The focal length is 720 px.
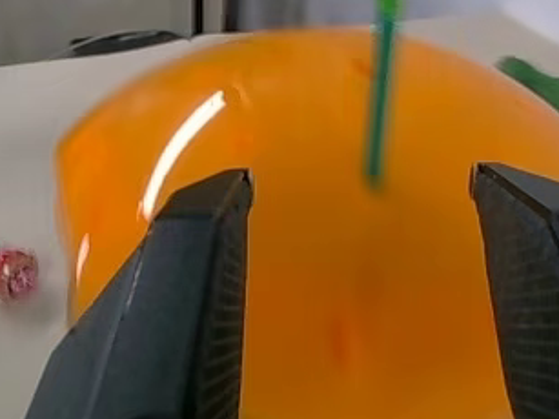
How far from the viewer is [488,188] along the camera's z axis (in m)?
0.09

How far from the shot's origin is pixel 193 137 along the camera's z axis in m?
0.17

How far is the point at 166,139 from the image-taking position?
0.17m

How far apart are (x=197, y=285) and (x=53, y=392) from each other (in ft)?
0.05

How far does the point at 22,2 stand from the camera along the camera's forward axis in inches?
37.12

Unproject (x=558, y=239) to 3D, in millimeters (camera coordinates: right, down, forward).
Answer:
(28, 3, 71)

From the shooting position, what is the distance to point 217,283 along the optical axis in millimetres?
71

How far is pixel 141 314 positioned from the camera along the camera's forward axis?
0.221 ft

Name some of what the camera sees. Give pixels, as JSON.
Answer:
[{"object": "stick", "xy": [381, 71]}]

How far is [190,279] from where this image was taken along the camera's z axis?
2.75 inches

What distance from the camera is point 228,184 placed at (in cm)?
8.9

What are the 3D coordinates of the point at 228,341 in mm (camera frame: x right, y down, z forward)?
(-5, 13, 74)
